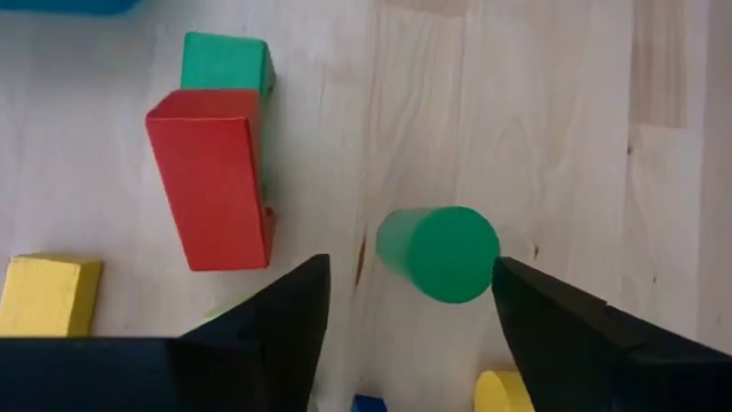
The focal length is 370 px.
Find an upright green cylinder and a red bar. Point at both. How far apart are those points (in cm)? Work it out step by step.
Upright green cylinder: pixel (440, 254), depth ≈ 11.1 cm
Red bar: pixel (212, 176), depth ≈ 11.7 cm
Offset across the image ≈ 7.5 cm
Depth offset = 11.7 − 11.1 = 0.6 cm
Total distance = √(offset across the image² + depth offset²) = √(7.5² + 0.6²) = 7.5 cm
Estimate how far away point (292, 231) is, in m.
0.17
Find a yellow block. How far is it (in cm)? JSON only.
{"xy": [46, 296], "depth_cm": 13.8}
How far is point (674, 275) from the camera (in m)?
0.20
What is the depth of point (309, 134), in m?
0.17
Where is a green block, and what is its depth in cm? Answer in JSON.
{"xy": [227, 62], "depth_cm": 13.5}
